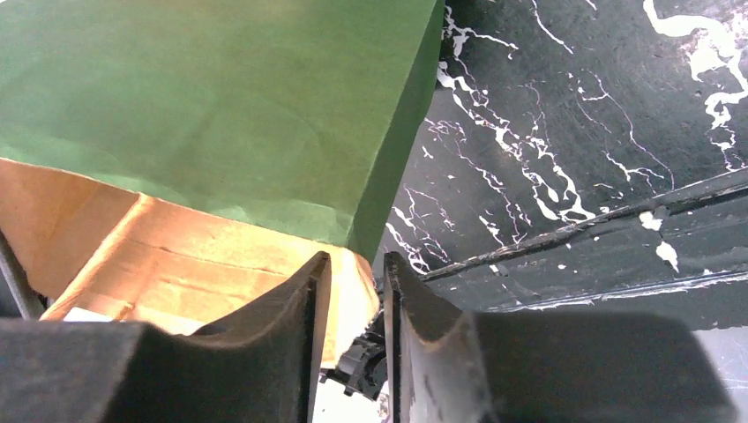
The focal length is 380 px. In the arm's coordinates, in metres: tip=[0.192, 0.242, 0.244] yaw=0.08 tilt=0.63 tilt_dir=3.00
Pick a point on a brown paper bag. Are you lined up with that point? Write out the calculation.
Brown paper bag: pixel (133, 257)
Where the gripper would land if lowered vertically: (536, 69)
Offset right in the image: about -0.151 m
Offset up in the image: about -0.066 m
Image right, in the arm's axes = (cos(yaw), sin(yaw)) = (cos(0.08), sin(0.08)) = (0.997, 0.080)
Image up, in the arm's axes = (-sin(yaw), cos(yaw)) = (-0.080, 0.997)
Move = offset right * image right + offset up * image up = -0.151 * (0.997, 0.080) + (-0.066) * (-0.080, 0.997) = (-0.145, -0.078) m
Target = tip + move = (0.192, 0.242) + (-0.145, -0.078) = (0.047, 0.164) m
Distance to move = sqrt((-0.145)^2 + (-0.078)^2) = 0.165 m
Lined up (within 0.02 m)? 0.165 >= 0.02, so no
